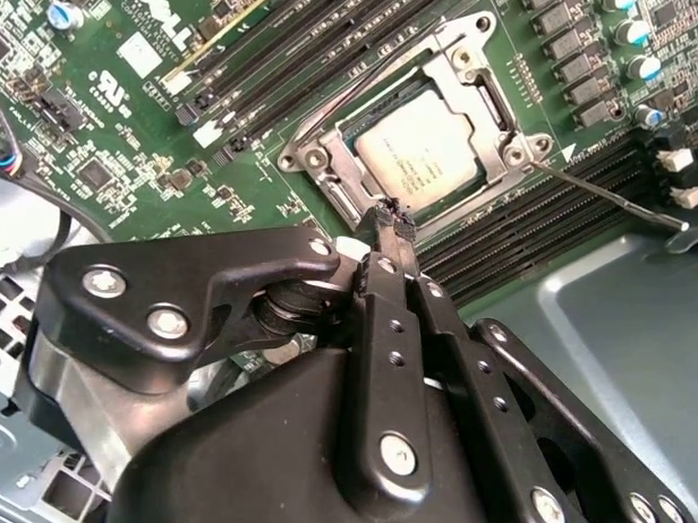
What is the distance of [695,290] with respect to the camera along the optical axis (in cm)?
17.6

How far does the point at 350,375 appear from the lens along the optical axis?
0.266 ft

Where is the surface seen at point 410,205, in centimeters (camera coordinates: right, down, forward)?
(2.7, -2.4, 19.6)

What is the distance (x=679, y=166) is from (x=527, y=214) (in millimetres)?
60

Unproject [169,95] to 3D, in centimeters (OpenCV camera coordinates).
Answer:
(-7.3, -6.8, 18.1)

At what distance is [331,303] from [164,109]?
122mm

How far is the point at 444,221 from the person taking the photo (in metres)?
0.21

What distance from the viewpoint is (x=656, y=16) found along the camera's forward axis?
16.7 cm

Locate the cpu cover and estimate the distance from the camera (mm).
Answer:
[330, 171], 194 mm

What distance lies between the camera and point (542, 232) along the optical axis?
20.8 centimetres

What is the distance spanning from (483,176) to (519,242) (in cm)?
4.1

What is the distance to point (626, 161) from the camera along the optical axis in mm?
192

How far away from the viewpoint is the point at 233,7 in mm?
166

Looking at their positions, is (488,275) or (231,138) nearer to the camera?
(231,138)

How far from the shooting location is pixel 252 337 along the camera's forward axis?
0.10 m

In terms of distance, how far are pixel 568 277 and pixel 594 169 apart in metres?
0.06

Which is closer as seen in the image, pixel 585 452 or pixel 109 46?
pixel 585 452

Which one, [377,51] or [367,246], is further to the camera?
[377,51]
